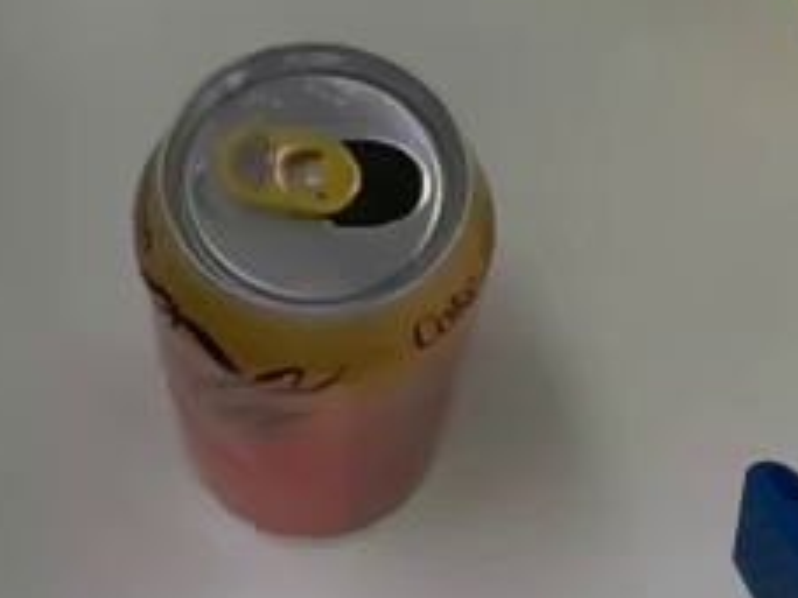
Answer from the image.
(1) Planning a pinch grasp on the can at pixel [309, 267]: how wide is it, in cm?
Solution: 5.9 centimeters
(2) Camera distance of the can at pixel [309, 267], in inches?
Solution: 9.3 inches
